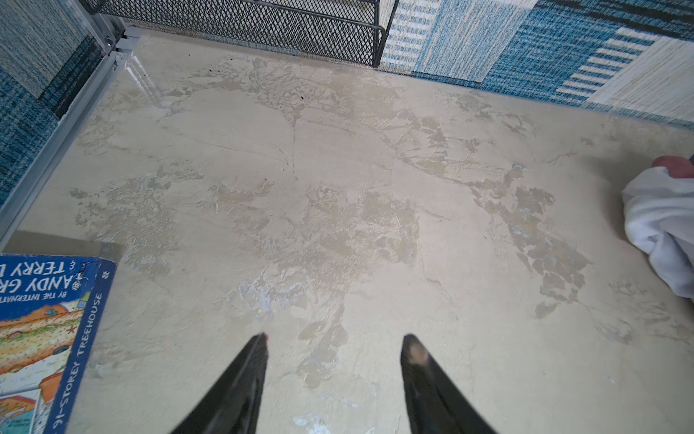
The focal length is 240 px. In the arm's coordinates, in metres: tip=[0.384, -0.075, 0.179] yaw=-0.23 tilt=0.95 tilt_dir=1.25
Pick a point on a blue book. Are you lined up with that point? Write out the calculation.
Blue book: at (54, 290)
Where the gripper would land if lowered straight down: (310, 347)
Error right in the image ~ -0.221 m
Error up in the image ~ 0.043 m
Image right, in the arm's axes = (cos(yaw), sin(yaw)) = (cos(-0.23), sin(-0.23)) = (0.974, -0.228)
Image up, in the arm's axes = (-sin(yaw), cos(yaw)) = (0.228, 0.974)
Move = error right * image right + error up * image up = -0.221 * (0.974, -0.228) + 0.043 * (0.228, 0.974) = (-0.205, 0.092) m
Target = tip + move = (0.384, -0.075) + (-0.205, 0.092) = (0.179, 0.017) m
Length of the move = sqrt((-0.205)**2 + 0.092**2) = 0.225 m
Lined up (within 0.02 m)? 0.225 >= 0.02, so no
